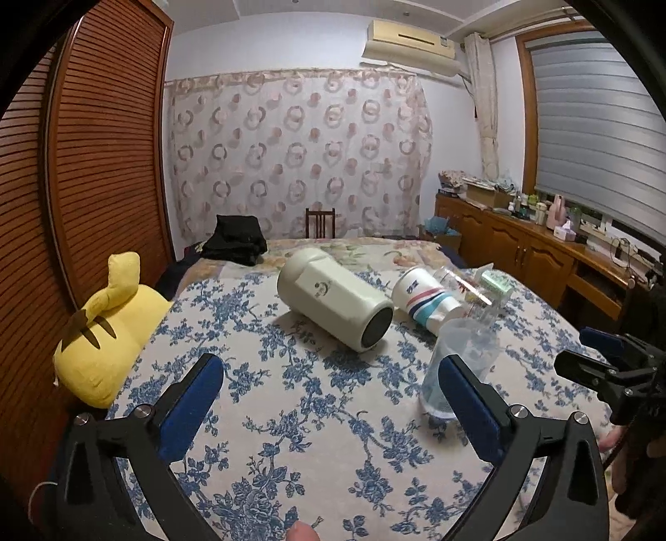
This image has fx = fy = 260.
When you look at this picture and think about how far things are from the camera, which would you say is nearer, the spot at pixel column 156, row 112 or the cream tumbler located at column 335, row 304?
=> That's the cream tumbler located at column 335, row 304.
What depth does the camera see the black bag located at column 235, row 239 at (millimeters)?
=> Depth: 1225 millimeters.
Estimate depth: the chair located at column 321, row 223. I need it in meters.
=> It's about 2.172 meters away.
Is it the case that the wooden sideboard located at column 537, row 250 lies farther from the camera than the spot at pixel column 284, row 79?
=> No.
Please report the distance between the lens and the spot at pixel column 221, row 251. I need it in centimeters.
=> The camera is 117.3 centimeters from the spot at pixel column 221, row 251.
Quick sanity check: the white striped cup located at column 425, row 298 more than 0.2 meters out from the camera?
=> Yes.
